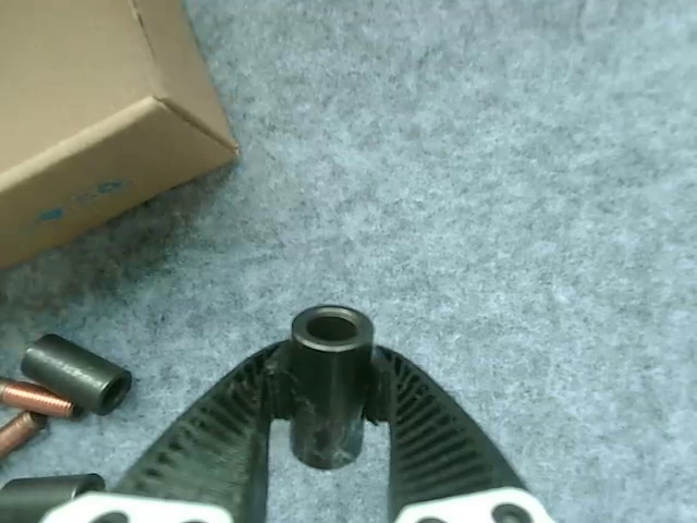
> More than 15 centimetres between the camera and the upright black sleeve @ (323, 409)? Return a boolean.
false
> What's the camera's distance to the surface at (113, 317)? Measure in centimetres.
Seen from the camera, the surface at (113, 317) lies at a depth of 18.9 centimetres.
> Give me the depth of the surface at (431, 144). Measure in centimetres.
The range from the camera to the surface at (431, 144) is 17.1 centimetres.
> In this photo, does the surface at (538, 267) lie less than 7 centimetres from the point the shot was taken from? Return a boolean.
false
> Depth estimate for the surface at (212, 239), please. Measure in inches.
In camera coordinates, the surface at (212, 239) has a depth of 7.2 inches.
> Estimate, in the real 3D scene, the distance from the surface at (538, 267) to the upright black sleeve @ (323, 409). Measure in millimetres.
The surface at (538, 267) and the upright black sleeve @ (323, 409) sit about 90 millimetres from each other.
